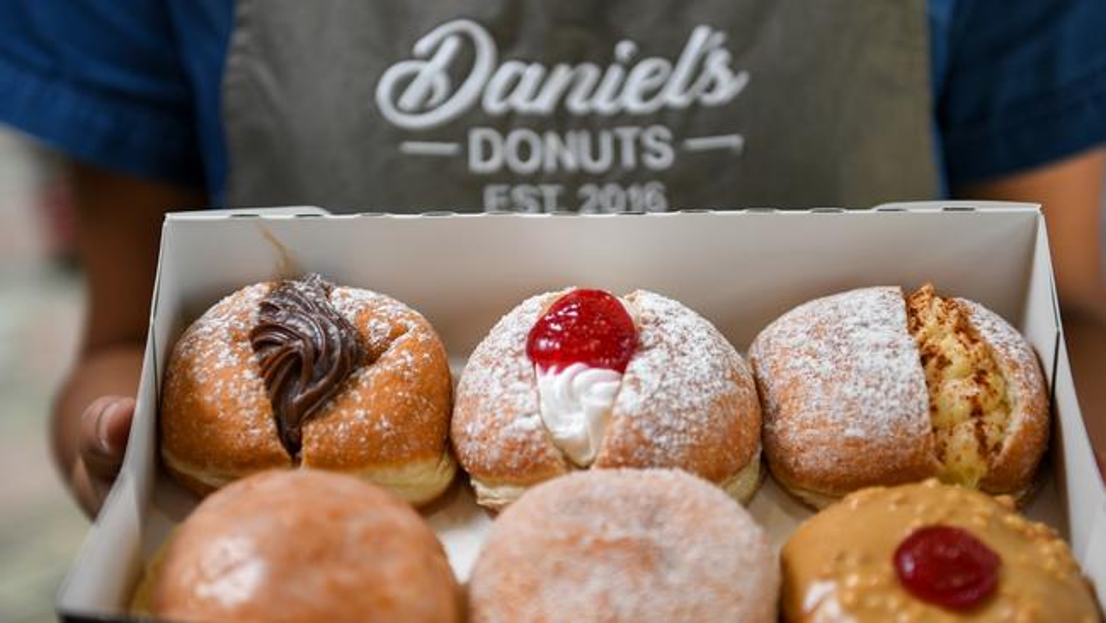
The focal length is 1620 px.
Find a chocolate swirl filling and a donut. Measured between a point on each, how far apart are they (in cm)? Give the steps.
Chocolate swirl filling: pixel (303, 353), depth ≈ 51.1 cm
Donut: pixel (604, 395), depth ≈ 49.8 cm
Offset across the image ≈ 9.6 cm
Depth offset = 51.1 - 49.8 = 1.3 cm
Distance = sqrt(offset across the image^2 + depth offset^2) = sqrt(9.6^2 + 1.3^2) = 9.7 cm
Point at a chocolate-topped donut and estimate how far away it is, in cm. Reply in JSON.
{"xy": [308, 390], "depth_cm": 50.7}
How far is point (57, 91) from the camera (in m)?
0.64
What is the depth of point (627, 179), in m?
0.64
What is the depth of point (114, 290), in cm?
67.1
